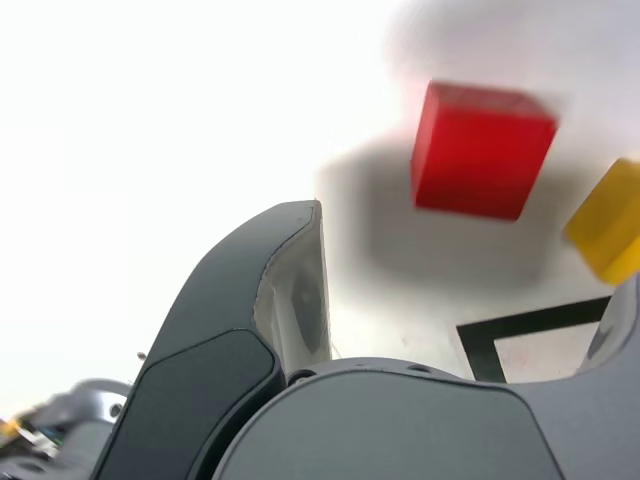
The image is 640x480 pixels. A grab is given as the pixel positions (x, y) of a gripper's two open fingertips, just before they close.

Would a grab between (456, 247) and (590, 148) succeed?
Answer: No

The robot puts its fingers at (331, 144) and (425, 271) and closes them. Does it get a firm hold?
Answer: No

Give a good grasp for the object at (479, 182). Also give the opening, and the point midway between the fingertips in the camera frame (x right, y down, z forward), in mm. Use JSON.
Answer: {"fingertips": [[411, 213], [533, 42]], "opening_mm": 82, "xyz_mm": [62, -42, 163]}

